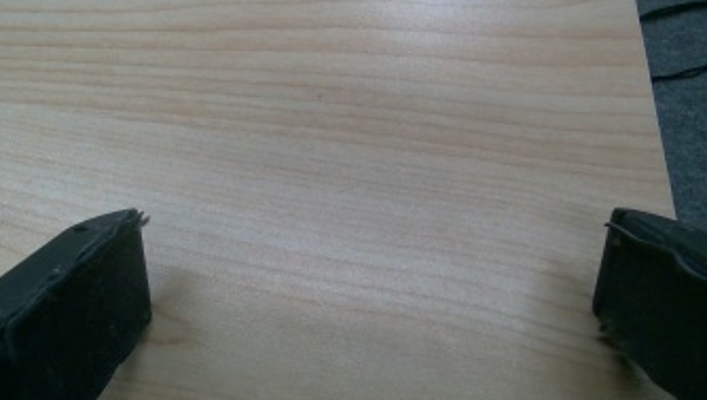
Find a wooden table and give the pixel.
329,102
